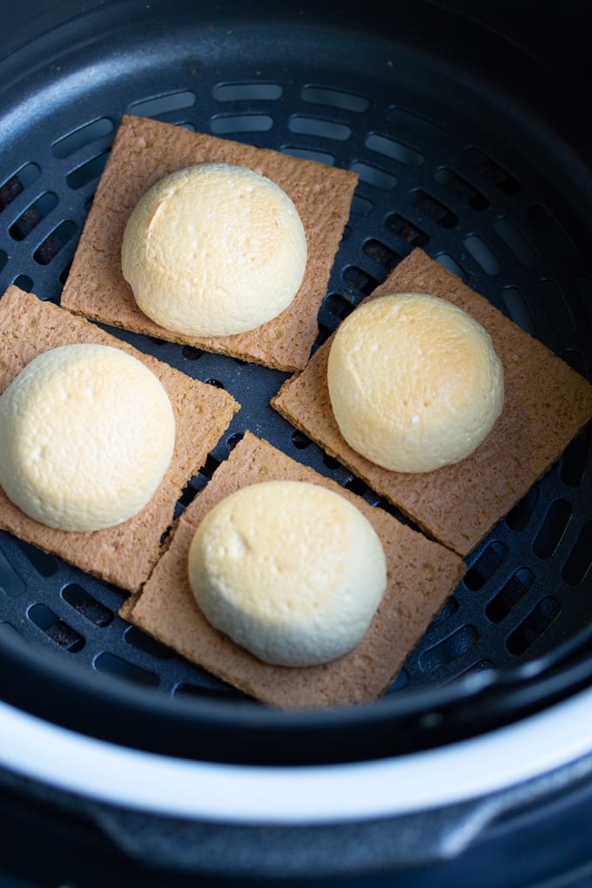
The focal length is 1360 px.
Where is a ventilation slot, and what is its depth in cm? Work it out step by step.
Pixel: (247, 91)
Endpoints: (213, 92), (283, 90)
Size in pixels = sqrt((283 - 213)**2 + (92 - 90)**2) = 70 px
True size ~ 2.2 cm
Distance = focal length * true size / size in pixels = 1360 * 2.2 / 70 = 42.7 cm
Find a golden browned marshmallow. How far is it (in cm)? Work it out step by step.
Pixel: (287, 571)
Endpoints: (195, 532), (374, 610)
Size in pixels = sqrt((374 - 195)**2 + (610 - 532)**2) = 195 px
True size ~ 4.8 cm
Distance = focal length * true size / size in pixels = 1360 * 4.8 / 195 = 33.5 cm
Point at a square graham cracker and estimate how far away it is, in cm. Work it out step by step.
Pixel: (300, 684)
Endpoints: (148, 581), (436, 613)
Size in pixels = sqrt((436 - 148)**2 + (613 - 581)**2) = 290 px
True size ~ 7.4 cm
Distance = focal length * true size / size in pixels = 1360 * 7.4 / 290 = 34.7 cm
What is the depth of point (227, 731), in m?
0.267
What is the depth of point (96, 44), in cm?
39.6
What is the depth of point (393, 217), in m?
0.398
